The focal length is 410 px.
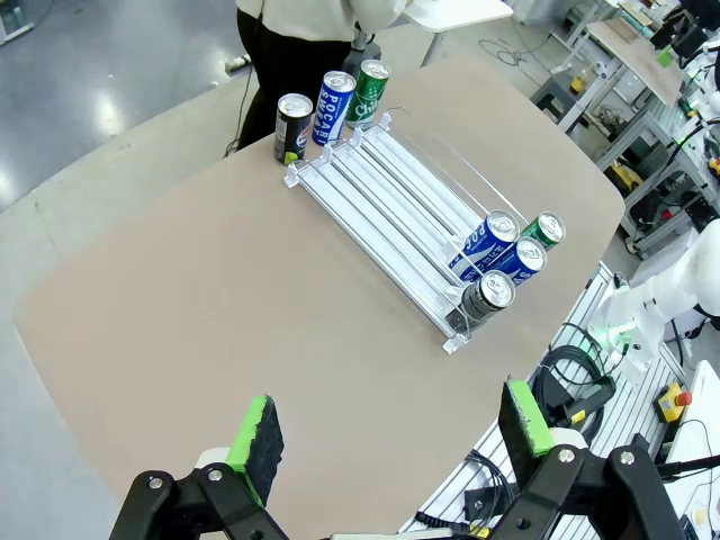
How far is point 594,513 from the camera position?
0.090 metres

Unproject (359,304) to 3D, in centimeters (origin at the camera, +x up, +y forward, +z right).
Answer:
(-4.2, 59.0, 0.1)

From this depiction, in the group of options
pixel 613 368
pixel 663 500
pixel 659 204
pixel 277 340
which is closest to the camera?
pixel 663 500

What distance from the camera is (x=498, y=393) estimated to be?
1.937 ft

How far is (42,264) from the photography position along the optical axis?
4.111 ft

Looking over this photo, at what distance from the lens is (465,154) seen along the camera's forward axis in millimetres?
779

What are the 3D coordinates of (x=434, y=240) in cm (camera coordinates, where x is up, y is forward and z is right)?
(5.8, 66.2, 12.5)

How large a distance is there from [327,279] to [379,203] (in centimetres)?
16.5

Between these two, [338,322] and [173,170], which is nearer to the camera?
[338,322]

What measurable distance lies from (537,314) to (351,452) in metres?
0.397

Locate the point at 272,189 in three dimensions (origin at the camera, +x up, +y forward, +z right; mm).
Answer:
(136, 629, -137)

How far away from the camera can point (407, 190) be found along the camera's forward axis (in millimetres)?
692

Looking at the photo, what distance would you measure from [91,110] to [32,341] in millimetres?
1696

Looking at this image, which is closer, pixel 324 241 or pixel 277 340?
pixel 277 340

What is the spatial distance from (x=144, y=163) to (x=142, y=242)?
1260 mm

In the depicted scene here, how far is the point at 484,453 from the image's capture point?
69.1cm

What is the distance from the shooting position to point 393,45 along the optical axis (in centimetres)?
236.3

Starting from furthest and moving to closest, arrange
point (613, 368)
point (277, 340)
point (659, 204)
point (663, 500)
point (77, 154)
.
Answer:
point (659, 204)
point (77, 154)
point (613, 368)
point (277, 340)
point (663, 500)

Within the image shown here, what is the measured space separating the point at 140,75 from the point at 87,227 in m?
0.939

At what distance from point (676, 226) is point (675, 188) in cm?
30.5

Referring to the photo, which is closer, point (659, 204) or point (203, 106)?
point (203, 106)

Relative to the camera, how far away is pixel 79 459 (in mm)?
1040

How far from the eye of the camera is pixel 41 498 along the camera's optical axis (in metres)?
0.926
